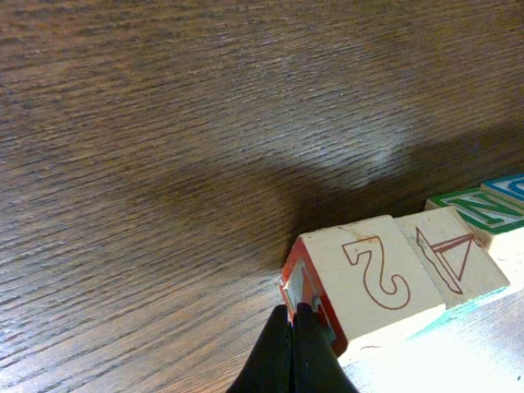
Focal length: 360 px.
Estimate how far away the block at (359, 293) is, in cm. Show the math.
True size: about 3.4 cm
Edges: (322, 230), (389, 343)
Size in pixels = sqrt((389 - 322)^2 + (343 - 230)^2) = 131 px
Depth = focal length * true size / size in pixels = 360 * 3.4 / 131 = 9.3 cm
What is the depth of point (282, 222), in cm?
10.9
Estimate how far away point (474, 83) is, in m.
0.122
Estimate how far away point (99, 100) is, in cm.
7.5
